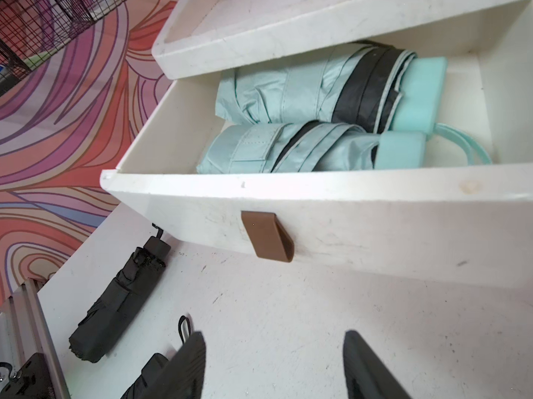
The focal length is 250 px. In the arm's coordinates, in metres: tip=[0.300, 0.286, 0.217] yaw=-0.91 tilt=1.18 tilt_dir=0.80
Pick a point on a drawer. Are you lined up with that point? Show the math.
Drawer: at (339, 218)
Going straight down, the gripper lands at: (346, 394)
Gap right in the picture ≈ 0.030 m, after correcting for the viewing angle (in raw pixels, the point is left of the landing spot)
Gap up in the picture ≈ 0.047 m
Picture right, in the arm's axes = (cos(yaw), sin(yaw)) = (cos(-0.91), sin(-0.91)) = (0.614, -0.790)
Picture up, in the arm's axes = (-sin(yaw), cos(yaw)) = (0.790, 0.614)
Move = gap right × picture right + gap up × picture up = 0.030 × (0.614, -0.790) + 0.047 × (0.790, 0.614) = (0.056, 0.005) m
Goal = tip + move = (0.300, 0.286) + (0.056, 0.005) = (0.356, 0.291) m
Distance to move = √(0.056² + 0.005²) = 0.056 m
Lined up (within 0.02 m)? 0.056 ≥ 0.02, so no
